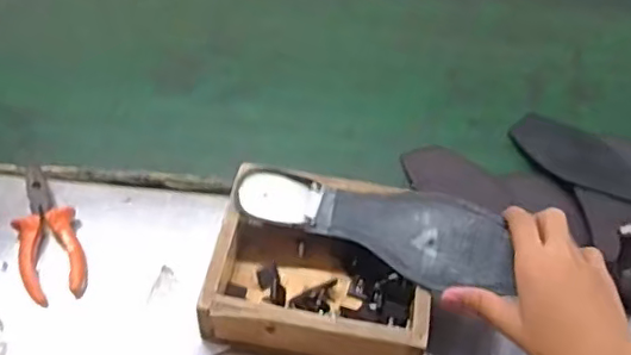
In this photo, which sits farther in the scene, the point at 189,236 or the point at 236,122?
the point at 236,122

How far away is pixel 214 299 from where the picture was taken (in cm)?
51.6

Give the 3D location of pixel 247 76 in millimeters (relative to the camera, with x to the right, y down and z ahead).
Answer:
(-79, -117, 776)

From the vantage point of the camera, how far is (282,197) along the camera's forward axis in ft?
1.895

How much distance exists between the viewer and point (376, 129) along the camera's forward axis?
0.723 metres

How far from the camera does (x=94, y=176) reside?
2.261 feet

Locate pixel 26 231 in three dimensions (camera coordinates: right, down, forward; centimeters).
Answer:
(-25.4, 4.8, 59.3)

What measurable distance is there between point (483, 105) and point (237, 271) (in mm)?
348

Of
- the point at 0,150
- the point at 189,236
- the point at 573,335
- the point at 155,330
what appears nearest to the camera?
the point at 573,335

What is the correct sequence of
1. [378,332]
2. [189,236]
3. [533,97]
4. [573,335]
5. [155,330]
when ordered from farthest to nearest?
1. [533,97]
2. [189,236]
3. [155,330]
4. [378,332]
5. [573,335]

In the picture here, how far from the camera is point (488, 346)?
0.574m

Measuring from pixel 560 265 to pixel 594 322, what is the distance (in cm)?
5.4

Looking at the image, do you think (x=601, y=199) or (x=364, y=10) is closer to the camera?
(x=601, y=199)

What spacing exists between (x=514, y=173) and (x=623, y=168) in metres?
0.107

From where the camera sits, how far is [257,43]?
0.798m

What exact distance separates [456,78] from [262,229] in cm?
30.8

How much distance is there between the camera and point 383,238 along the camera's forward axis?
561 millimetres

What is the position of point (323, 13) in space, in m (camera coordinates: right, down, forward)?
(0.010, -0.202, 0.821)

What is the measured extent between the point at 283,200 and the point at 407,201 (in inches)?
4.25

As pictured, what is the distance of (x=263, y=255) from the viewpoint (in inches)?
23.49

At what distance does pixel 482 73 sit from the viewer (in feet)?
2.527

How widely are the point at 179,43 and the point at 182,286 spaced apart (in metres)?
0.341

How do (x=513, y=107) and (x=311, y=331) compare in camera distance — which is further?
(x=513, y=107)
